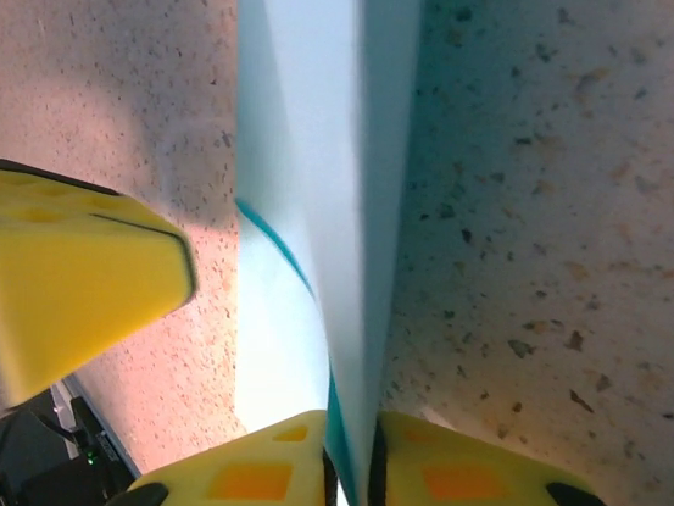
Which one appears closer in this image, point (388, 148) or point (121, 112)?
point (388, 148)

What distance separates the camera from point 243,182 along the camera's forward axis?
0.445 feet

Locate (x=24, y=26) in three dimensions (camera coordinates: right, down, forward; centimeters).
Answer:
(-18.4, -13.4, 28.3)

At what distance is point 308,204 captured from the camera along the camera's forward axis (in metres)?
0.112

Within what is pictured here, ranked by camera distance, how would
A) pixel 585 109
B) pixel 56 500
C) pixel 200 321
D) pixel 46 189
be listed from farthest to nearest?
pixel 56 500, pixel 200 321, pixel 46 189, pixel 585 109

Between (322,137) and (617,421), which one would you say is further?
(322,137)

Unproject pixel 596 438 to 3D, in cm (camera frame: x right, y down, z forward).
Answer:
(4.1, 2.9, 7.4)

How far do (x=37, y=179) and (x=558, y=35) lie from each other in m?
0.125

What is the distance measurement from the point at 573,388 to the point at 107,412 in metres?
0.413

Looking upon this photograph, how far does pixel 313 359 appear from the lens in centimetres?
13.1

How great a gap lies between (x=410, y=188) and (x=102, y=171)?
196 mm

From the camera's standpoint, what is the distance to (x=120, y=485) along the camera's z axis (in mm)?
394

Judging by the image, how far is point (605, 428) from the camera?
7.2 cm

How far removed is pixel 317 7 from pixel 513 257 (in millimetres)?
62

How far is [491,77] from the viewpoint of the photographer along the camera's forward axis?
72 mm

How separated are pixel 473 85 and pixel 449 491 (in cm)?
6.0

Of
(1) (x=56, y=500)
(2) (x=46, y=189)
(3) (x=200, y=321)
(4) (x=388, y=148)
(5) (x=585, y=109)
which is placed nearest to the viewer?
(5) (x=585, y=109)

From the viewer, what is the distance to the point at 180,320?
0.204 metres

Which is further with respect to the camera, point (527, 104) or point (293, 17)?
point (293, 17)

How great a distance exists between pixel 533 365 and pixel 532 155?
3.5 cm

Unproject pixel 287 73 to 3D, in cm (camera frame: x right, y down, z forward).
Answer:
(-1.1, -4.0, 10.8)

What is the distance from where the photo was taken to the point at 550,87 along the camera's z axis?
2.60 inches

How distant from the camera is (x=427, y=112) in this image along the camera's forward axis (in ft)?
0.272
